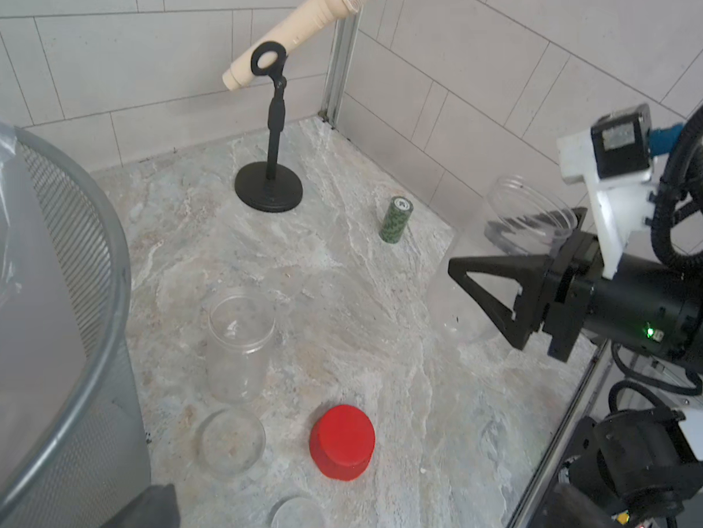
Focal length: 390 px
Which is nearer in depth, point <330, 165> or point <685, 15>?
point <685, 15>
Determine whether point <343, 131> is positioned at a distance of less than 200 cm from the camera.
Yes.
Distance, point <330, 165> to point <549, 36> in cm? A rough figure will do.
40
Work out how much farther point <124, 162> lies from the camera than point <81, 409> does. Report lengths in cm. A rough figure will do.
51
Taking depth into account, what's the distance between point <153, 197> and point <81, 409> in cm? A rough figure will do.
51
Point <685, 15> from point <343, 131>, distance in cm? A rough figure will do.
61
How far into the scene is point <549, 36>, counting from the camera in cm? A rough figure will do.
58
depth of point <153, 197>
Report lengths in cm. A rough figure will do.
59
